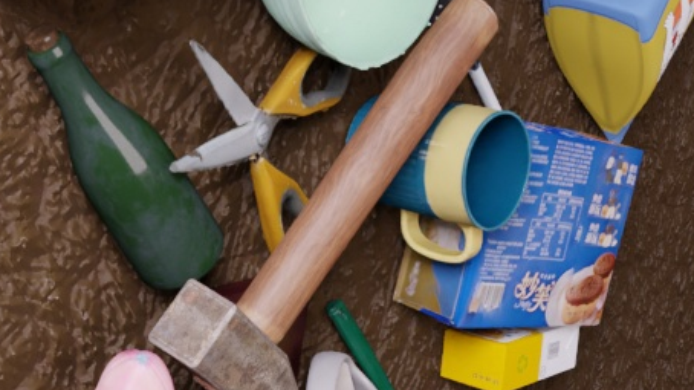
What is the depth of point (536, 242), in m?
1.075
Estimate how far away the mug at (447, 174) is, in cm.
98.2
